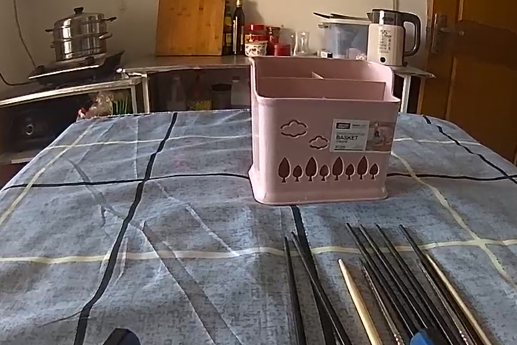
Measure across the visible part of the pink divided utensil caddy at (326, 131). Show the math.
Physical span ≈ 14.5 cm
Edges: (252, 130), (394, 132)
Apparent span = √((394 - 252)² + (132 - 130)²) = 142 px
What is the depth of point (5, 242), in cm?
30.4
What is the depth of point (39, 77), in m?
1.143
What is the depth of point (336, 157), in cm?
37.3
